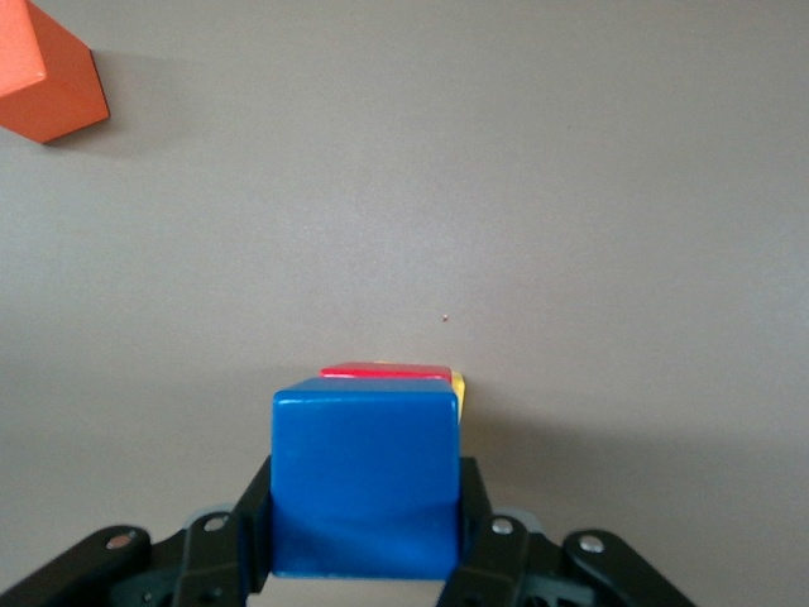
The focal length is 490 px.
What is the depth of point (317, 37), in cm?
29.4
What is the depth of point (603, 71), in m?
0.278
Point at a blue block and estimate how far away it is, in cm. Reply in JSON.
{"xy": [367, 449], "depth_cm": 12.5}
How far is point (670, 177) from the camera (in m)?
0.271
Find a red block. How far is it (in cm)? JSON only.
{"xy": [52, 95], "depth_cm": 26.9}
